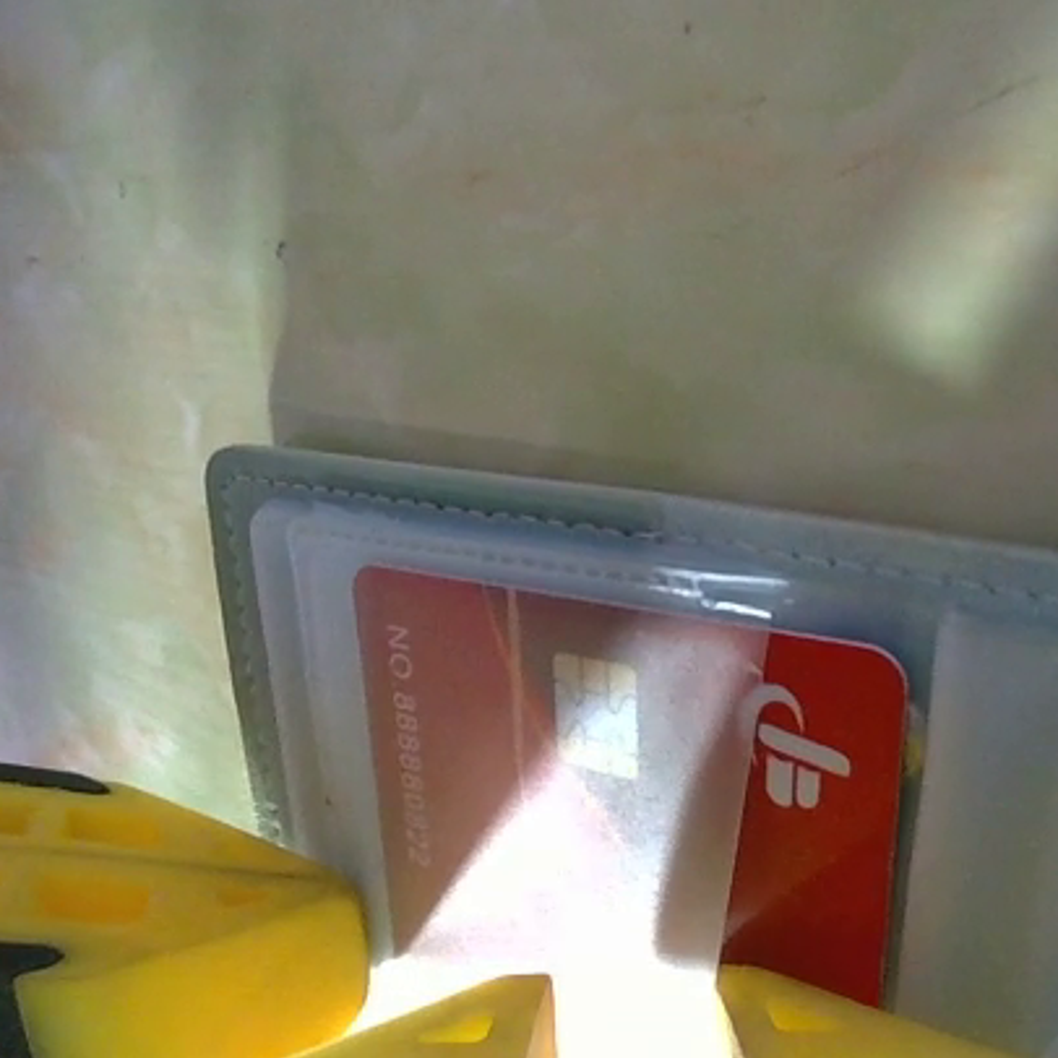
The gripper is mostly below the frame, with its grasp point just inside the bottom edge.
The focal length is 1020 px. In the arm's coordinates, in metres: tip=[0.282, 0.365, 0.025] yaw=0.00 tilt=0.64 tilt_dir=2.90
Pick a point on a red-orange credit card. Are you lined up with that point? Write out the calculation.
Red-orange credit card: pixel (532, 736)
Spot straight below the gripper: (661, 992)
Gap right in the picture ≈ -0.013 m
Gap up in the picture ≈ 0.025 m
Picture right, in the arm's axes = (cos(yaw), sin(yaw)) = (cos(0.00), sin(0.00)) = (1.000, 0.000)
Picture up, in the arm's axes = (-sin(yaw), cos(yaw)) = (0.000, 1.000)
Move = gap right * picture right + gap up * picture up = -0.013 * (1.000, 0.000) + 0.025 * (0.000, 1.000) = (-0.013, 0.025) m
Target = tip + move = (0.282, 0.365) + (-0.013, 0.025) = (0.269, 0.390) m
Length of the move = sqrt((-0.013)^2 + 0.025^2) = 0.028 m
Lined up (within 0.02 m)? 0.028 >= 0.02, so no
